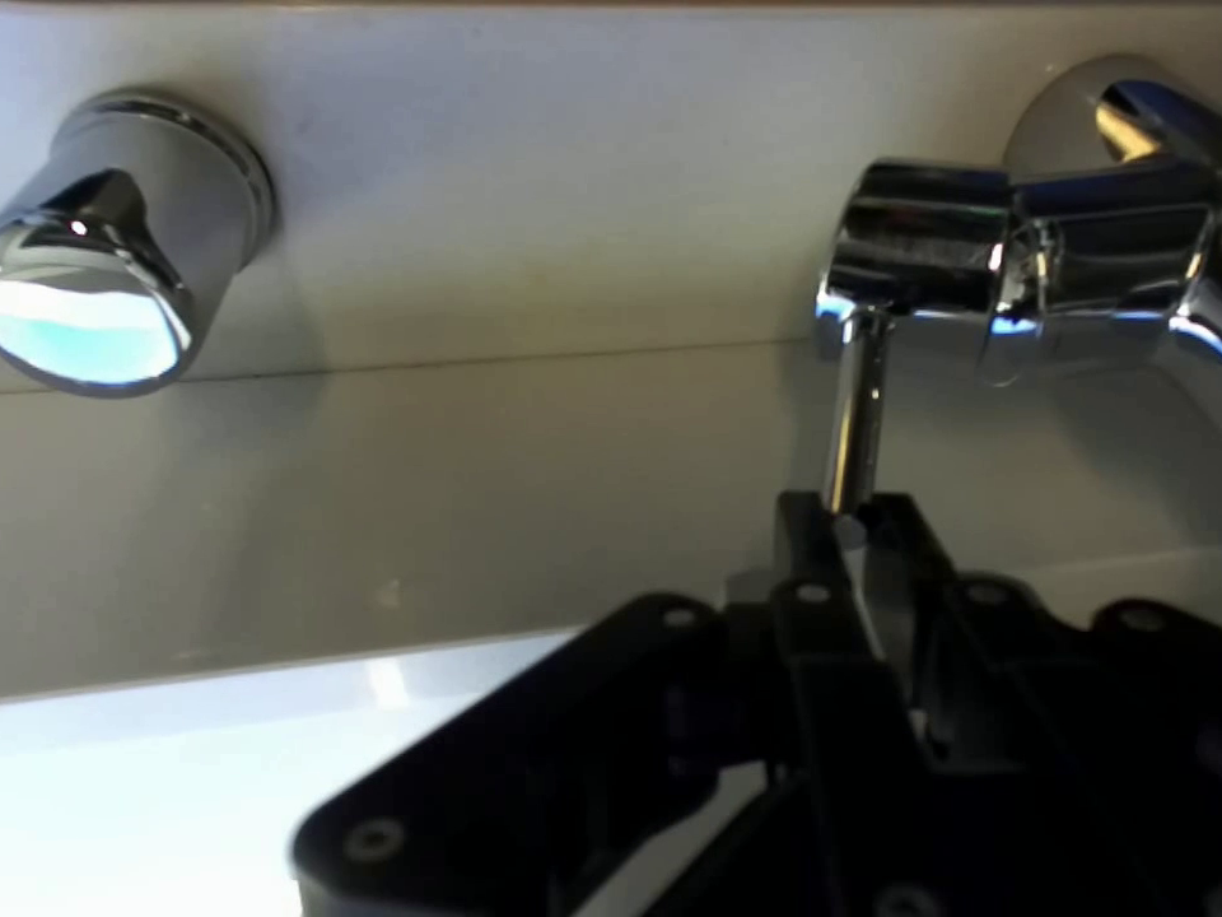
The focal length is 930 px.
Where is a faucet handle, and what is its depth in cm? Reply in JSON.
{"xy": [859, 414], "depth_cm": 18.1}
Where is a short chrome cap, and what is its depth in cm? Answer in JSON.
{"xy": [108, 255], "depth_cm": 17.4}
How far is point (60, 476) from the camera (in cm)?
22.9
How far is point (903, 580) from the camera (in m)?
0.145
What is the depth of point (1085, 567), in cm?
23.2
